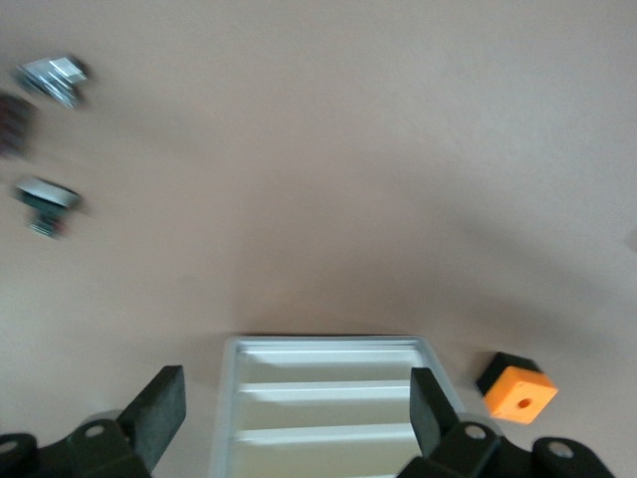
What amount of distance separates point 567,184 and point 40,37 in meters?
0.609

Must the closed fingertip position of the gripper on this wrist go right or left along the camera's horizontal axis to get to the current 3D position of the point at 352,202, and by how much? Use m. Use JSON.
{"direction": "right", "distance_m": 0.049}

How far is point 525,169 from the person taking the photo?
0.474 meters

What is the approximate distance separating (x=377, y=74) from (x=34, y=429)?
2.379 feet

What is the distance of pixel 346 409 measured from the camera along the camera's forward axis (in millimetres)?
507

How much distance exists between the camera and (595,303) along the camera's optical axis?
22.95 inches

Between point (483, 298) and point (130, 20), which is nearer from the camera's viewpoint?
point (130, 20)

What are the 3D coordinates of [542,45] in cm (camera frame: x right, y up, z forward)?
(23.8, 21.2, 41.0)

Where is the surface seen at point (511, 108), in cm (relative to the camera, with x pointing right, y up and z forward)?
(21.7, 15.5, 43.8)

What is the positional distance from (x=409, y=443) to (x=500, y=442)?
0.387 meters

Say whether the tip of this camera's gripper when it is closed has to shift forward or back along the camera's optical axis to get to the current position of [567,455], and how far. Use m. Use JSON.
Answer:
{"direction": "back", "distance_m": 0.073}

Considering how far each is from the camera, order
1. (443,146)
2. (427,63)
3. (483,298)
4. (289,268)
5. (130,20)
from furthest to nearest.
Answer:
(483,298) → (289,268) → (443,146) → (427,63) → (130,20)

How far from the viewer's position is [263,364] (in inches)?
21.57

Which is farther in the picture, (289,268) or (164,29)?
(289,268)

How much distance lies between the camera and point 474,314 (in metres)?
0.572

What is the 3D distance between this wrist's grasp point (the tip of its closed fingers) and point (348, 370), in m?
0.428

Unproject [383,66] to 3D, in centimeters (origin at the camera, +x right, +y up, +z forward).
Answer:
(6.6, 18.7, 40.7)

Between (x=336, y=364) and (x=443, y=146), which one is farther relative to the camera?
(x=336, y=364)

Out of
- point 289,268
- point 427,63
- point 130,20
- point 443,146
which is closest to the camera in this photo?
point 130,20

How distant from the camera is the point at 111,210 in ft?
1.487

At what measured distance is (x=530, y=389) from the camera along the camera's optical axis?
1.871 feet

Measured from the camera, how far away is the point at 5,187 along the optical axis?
1.413ft

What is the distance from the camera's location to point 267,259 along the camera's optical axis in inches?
19.71

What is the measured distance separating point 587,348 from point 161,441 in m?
0.703

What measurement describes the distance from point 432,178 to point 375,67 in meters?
0.147

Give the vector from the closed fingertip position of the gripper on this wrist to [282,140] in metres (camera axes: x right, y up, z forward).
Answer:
(-0.034, 0.177, 0.269)

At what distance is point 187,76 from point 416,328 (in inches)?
17.61
